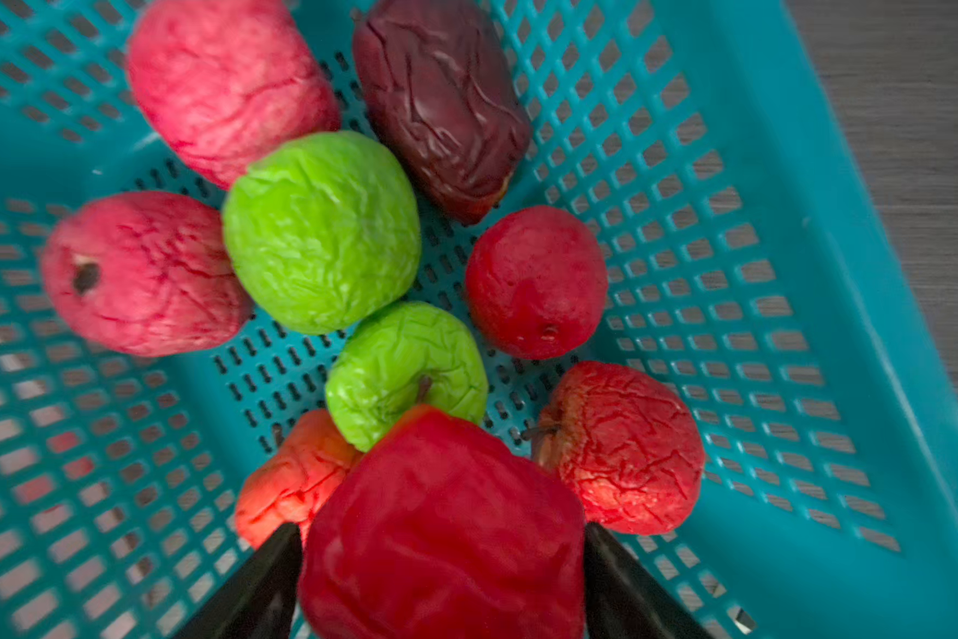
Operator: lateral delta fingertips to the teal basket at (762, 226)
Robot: 80 mm right.
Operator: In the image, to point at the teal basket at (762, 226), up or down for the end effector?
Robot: Up.
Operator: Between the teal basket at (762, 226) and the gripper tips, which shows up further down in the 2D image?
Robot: The gripper tips.
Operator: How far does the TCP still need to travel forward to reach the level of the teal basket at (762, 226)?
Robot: 34 mm.
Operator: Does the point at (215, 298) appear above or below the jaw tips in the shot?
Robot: Above.
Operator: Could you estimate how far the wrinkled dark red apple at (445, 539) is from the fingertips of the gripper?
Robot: 27 mm.
